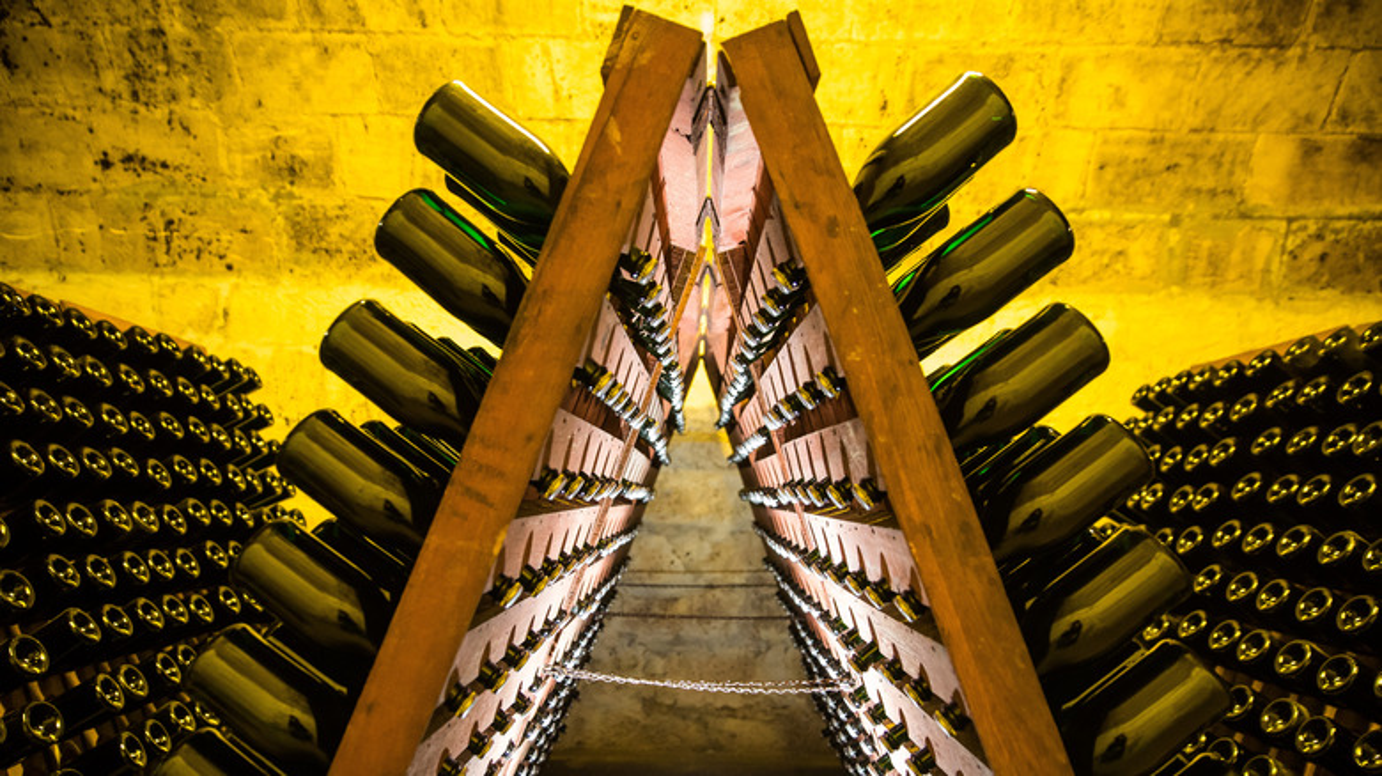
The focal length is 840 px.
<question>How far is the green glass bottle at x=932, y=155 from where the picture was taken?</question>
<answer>30.9in</answer>
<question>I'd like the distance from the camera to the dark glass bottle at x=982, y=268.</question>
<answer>31.0in</answer>
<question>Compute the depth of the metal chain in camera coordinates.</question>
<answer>46.9in</answer>
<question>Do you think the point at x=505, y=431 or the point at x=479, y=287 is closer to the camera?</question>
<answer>the point at x=505, y=431</answer>
